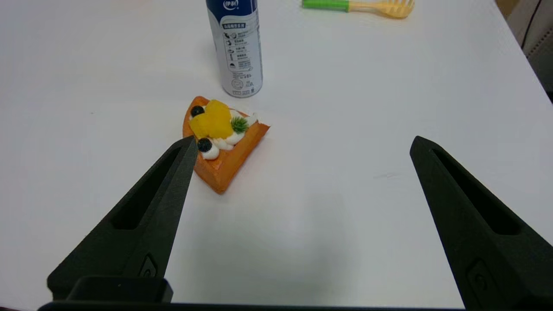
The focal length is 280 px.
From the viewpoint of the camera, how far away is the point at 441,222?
0.324 ft

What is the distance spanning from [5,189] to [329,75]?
1.167 ft

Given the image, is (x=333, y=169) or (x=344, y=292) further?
(x=333, y=169)

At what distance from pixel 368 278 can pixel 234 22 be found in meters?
0.245

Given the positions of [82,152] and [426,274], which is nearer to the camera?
[426,274]

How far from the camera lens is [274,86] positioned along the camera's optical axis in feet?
1.099

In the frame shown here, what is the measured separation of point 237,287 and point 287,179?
10.1cm

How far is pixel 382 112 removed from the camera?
0.307 metres

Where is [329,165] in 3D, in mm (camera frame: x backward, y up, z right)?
(-269, -9, 50)

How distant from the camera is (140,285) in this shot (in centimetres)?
6.2

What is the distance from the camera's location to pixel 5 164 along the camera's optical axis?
0.916 ft

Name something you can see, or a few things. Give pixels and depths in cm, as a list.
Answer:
- triangle bread (222, 140): 24.2 cm

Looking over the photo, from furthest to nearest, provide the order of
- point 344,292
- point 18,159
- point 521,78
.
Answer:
point 521,78 → point 18,159 → point 344,292

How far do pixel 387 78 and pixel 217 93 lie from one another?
8.09 inches

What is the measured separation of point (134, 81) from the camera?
13.64 inches

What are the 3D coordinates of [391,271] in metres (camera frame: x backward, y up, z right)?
(-0.212, -0.089, 0.087)

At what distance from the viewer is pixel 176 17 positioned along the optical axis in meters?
0.431

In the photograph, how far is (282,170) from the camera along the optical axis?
0.877 ft
